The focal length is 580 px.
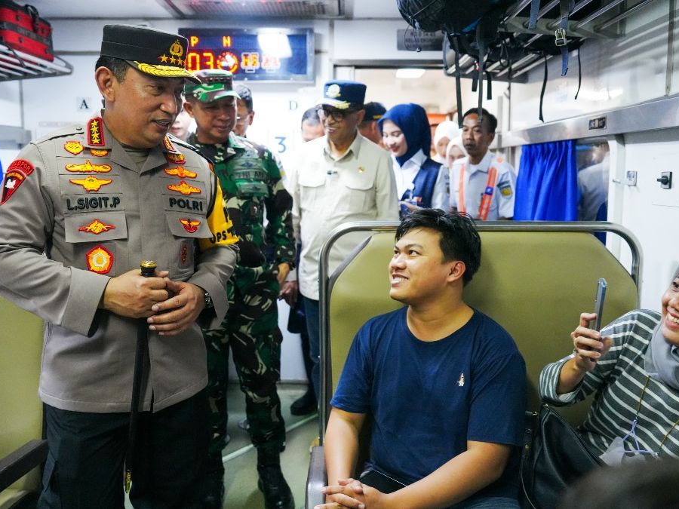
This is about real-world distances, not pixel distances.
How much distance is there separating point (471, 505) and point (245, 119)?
296 cm

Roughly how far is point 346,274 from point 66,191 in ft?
3.21

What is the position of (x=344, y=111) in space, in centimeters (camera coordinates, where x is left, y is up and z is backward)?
(-3, 85, -346)

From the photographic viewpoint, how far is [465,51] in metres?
3.11

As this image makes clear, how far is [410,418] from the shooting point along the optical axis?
1.87 meters

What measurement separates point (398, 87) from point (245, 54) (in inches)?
243

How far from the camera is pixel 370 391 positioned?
197cm

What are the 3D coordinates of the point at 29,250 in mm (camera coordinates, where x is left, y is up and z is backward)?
(859, 11, -1596)

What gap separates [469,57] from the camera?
399 cm

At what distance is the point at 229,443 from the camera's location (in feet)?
11.9

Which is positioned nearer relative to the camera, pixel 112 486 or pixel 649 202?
pixel 112 486

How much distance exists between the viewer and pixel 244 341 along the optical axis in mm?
2883

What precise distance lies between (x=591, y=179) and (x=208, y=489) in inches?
119

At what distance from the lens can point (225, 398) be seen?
2950 mm

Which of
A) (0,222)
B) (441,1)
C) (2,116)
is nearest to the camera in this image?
(0,222)

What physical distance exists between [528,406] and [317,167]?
1.94 metres

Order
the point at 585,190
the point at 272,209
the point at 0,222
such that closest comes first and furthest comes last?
1. the point at 0,222
2. the point at 272,209
3. the point at 585,190

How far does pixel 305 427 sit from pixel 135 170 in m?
2.61

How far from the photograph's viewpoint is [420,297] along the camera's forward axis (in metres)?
1.89

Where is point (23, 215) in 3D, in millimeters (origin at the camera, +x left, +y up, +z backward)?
(885, 110, -1612)

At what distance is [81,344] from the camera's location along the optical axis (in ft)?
5.49

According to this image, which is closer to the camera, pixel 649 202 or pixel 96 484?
pixel 96 484

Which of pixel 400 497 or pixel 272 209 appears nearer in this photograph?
pixel 400 497
